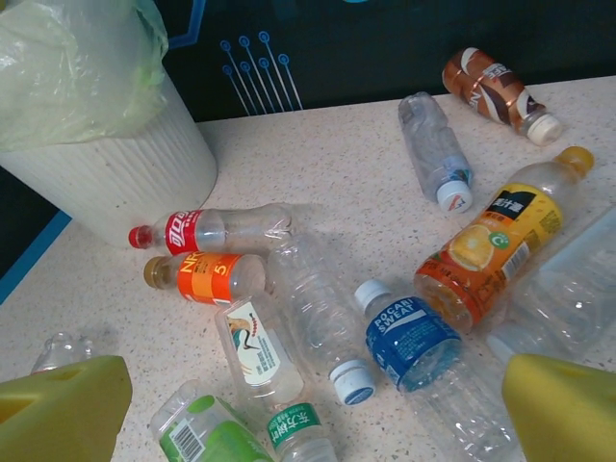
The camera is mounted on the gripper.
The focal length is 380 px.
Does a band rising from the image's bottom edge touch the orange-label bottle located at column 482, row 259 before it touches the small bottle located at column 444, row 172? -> yes
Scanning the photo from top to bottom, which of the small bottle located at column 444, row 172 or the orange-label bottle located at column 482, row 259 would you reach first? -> the small bottle
